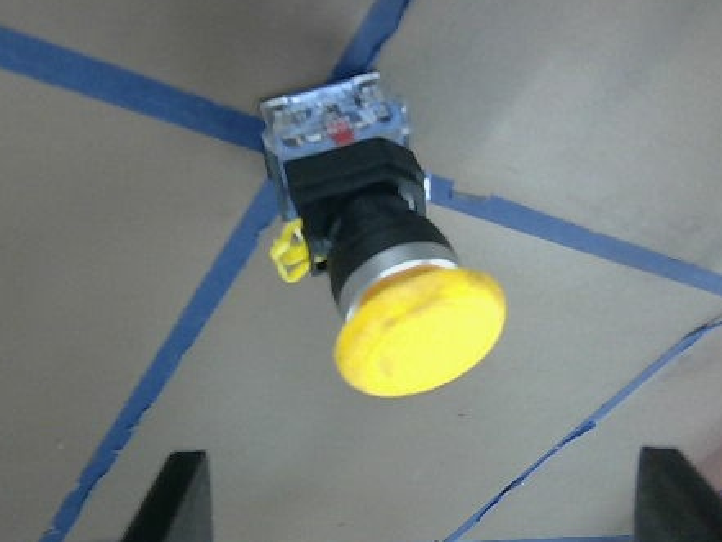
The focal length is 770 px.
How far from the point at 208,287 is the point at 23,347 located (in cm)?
5.8

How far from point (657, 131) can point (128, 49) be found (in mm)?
167

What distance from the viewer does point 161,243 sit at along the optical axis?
0.217m

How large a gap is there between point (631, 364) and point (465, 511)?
139 millimetres

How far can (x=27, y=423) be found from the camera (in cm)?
25.7

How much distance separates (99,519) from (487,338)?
0.225m

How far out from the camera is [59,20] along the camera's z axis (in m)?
0.162

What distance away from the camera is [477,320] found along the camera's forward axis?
0.512ft

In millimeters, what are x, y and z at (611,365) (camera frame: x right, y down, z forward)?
(119, 45, 363)

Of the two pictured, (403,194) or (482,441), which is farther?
(482,441)

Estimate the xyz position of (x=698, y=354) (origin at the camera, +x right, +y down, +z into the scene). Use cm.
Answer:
(17.0, 4.2, 38.3)

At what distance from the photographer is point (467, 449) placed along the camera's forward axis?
0.382 metres

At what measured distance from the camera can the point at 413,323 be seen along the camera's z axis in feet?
0.490

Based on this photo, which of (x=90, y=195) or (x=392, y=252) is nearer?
(x=392, y=252)

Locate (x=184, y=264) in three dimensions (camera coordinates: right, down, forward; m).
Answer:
(-0.052, -0.002, 0.226)

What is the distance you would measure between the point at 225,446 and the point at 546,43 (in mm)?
196

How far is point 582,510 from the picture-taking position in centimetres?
50.4

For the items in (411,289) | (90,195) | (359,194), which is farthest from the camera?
(90,195)

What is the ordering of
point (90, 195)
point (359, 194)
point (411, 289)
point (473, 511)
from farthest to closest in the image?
point (473, 511)
point (90, 195)
point (359, 194)
point (411, 289)

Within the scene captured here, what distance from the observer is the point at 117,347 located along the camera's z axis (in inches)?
9.61

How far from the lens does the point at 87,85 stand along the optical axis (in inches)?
6.88

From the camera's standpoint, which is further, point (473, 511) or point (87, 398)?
point (473, 511)

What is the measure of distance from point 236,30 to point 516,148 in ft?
0.317
